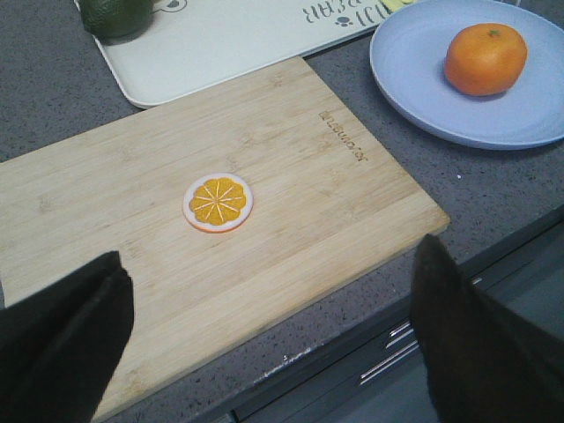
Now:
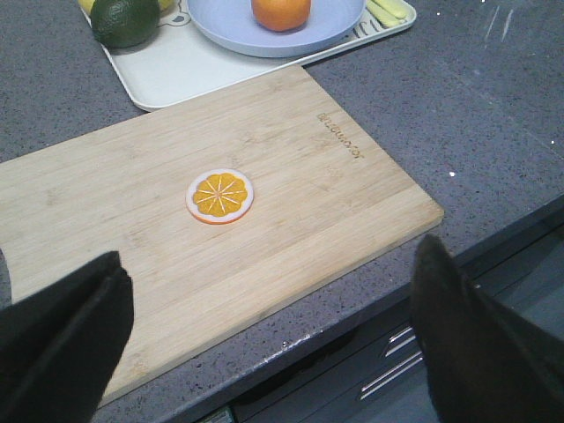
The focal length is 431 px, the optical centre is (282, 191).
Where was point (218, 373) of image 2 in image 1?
[217, 388]
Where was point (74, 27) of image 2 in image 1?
[63, 13]
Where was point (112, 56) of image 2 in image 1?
[104, 47]
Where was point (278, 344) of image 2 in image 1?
[279, 358]
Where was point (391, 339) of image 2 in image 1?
[391, 334]
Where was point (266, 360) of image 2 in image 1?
[266, 375]
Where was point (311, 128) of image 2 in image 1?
[312, 127]
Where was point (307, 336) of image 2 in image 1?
[308, 349]
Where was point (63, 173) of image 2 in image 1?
[56, 177]
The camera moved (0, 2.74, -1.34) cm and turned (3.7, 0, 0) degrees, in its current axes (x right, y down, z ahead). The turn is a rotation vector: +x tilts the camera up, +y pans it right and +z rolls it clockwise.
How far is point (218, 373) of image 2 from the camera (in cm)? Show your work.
In image 1: (217, 388)
Lens distortion: small
Corrected for the turn = (217, 388) rotated by (-3.7, 0, 0) degrees = (215, 423)
Shift in y = 423 - 373 = 50 px
Pixels from centre = 423 - 191 = 232 px
Depth = (focal length * move down - pixels from centre * move ahead) / shift = (431 * 2.74 - 232 * (-1.34)) / 50 = (1180.94 - (-310.88)) / 50 = 1491.82 / 50 = 29.8 cm
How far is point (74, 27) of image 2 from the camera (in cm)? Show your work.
In image 1: (63, 13)
Lens distortion: small
Corrected for the turn = (63, 13) rotated by (-3.7, 0, 0) degrees = (68, 45)
Shift in y = 45 - 27 = 18 px
Pixels from centre = 45 - 191 = -146 px
Depth = (focal length * move down - pixels from centre * move ahead) / shift = (431 * 2.74 - (-146) * (-1.34)) / 18 = (1180.94 - 195.64) / 18 = 985.3 / 18 = 54.7 cm
